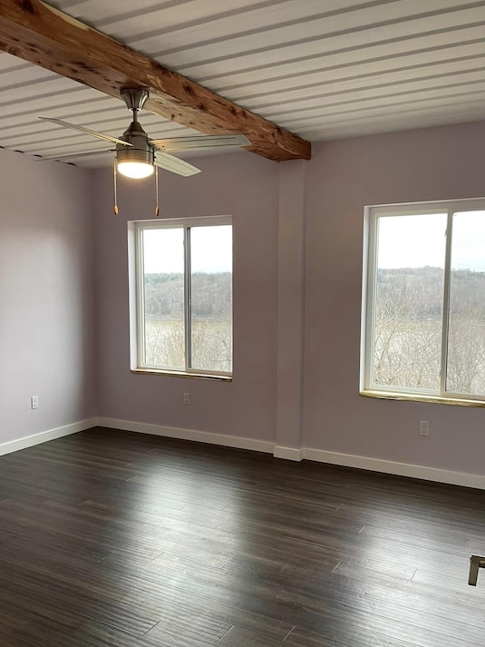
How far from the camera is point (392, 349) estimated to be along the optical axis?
4465mm

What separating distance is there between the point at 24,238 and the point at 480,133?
384 centimetres

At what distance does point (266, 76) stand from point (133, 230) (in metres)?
2.93

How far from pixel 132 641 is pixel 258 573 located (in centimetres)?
78

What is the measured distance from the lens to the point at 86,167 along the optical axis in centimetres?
555

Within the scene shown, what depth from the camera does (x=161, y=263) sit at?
18.2 feet

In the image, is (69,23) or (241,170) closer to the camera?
(69,23)

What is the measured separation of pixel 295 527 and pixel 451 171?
274 centimetres

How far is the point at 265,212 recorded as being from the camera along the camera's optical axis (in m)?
4.76

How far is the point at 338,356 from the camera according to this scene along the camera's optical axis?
4.54 m

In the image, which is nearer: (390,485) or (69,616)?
(69,616)

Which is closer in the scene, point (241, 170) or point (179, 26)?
point (179, 26)

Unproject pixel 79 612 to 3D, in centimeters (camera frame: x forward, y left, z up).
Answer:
(247, 75, -133)

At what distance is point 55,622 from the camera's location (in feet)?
7.88

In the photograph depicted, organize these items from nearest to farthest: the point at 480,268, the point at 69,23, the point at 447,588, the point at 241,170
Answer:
the point at 69,23 < the point at 447,588 < the point at 480,268 < the point at 241,170

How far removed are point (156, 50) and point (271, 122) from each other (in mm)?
1360

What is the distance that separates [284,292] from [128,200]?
1981 millimetres

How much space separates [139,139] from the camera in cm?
281

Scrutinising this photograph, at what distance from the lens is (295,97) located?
3335mm

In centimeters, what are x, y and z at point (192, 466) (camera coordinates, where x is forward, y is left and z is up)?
(448, 41, -119)

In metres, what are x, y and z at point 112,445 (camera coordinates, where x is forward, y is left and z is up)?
(5.11, 1.23, -1.15)

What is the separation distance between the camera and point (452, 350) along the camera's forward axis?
13.8 feet

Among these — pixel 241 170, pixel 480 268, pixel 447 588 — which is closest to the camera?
pixel 447 588
